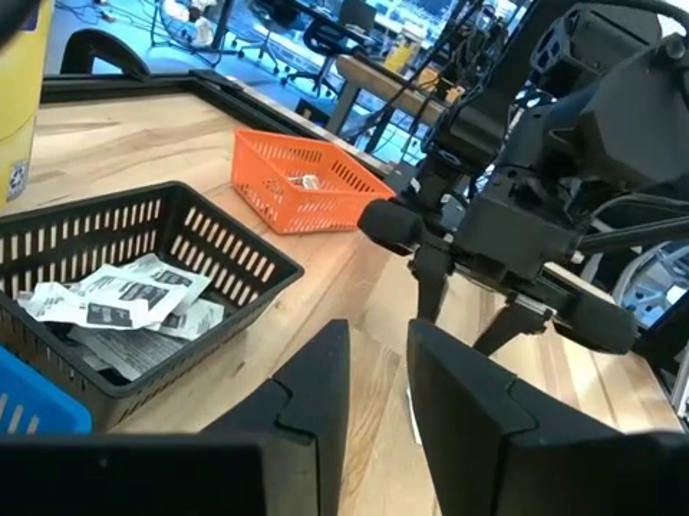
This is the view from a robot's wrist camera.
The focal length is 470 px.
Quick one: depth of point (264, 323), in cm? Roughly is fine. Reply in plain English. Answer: Roughly 34 centimeters.
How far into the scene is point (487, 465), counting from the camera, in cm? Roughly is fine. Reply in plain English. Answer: About 6 centimeters.
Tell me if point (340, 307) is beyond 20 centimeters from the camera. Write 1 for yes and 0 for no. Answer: 1
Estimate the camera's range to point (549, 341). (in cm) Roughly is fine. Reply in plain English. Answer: 53 centimeters.
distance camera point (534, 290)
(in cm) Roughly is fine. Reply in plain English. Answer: 30 centimeters.
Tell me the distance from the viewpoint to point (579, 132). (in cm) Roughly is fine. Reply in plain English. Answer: The camera is 22 centimeters from point (579, 132).
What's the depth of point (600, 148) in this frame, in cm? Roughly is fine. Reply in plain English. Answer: Looks like 21 centimeters.
